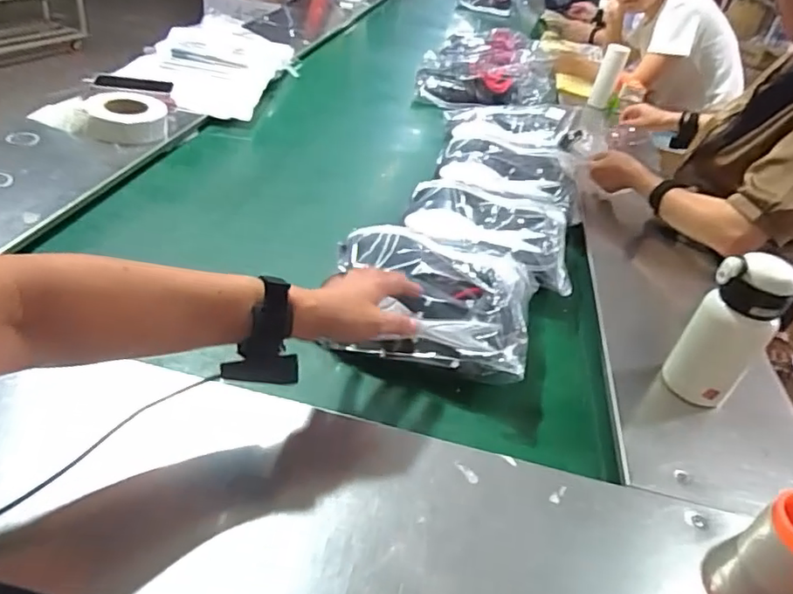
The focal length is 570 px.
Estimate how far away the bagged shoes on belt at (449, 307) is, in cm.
75.4
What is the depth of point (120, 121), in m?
1.032
